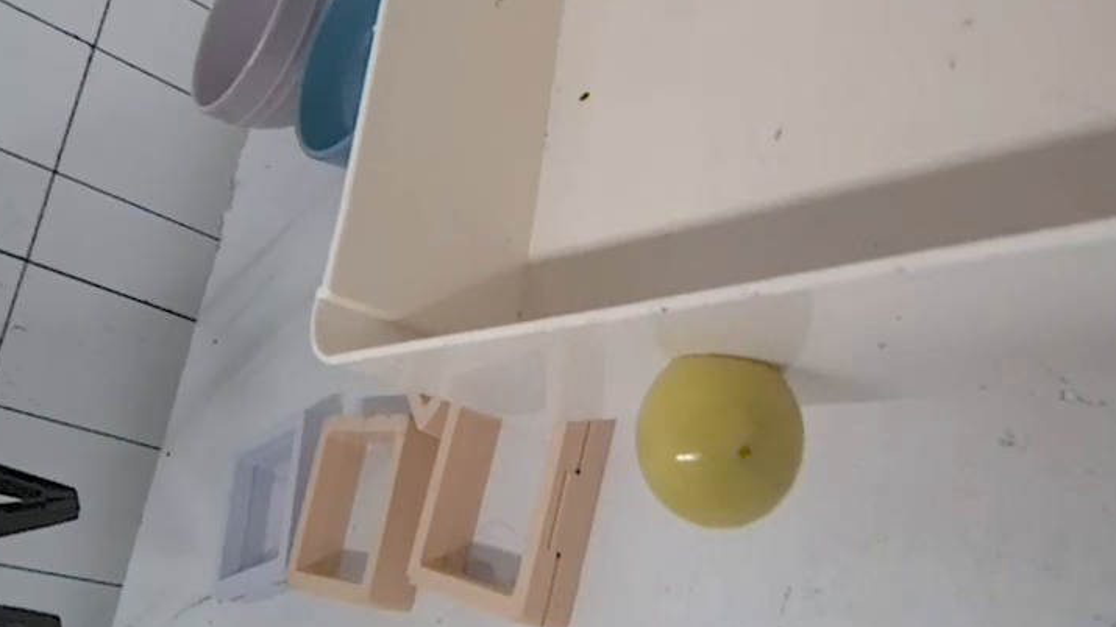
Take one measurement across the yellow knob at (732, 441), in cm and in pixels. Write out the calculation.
True size ≈ 2.8 cm
Edges: (637, 441), (804, 441)
Apparent size = 804 − 637 = 167 px
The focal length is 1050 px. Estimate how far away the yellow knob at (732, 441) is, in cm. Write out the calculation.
Depth = focal length × true size / apparent size = 1050 × 2.8 / 167 = 17.6 cm
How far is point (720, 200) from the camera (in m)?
0.22
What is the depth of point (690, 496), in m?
0.17
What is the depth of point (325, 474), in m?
0.46
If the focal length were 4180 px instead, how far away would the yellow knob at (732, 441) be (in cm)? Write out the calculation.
Depth = focal length × true size / apparent size = 4180 × 2.8 / 167 = 70.1 cm
